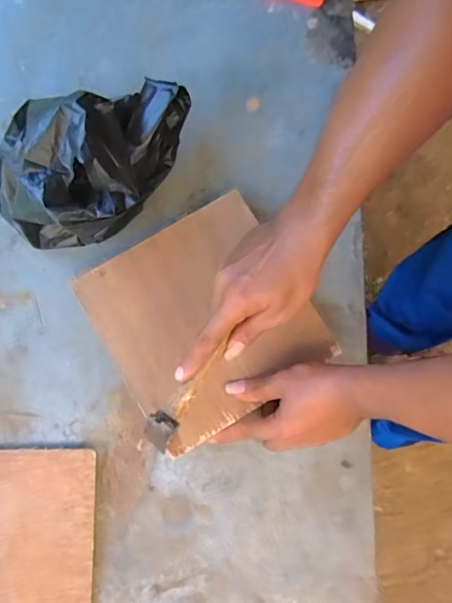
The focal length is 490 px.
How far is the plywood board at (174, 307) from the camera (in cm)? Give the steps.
Edge pixels: (154, 234), (255, 409)
Real span ≈ 22.3 cm
Apparent span = √((255 - 154)² + (409 - 234)²) = 202 px
Depth = focal length × real span / apparent span = 490 × 22.3 / 202 = 54.1 cm
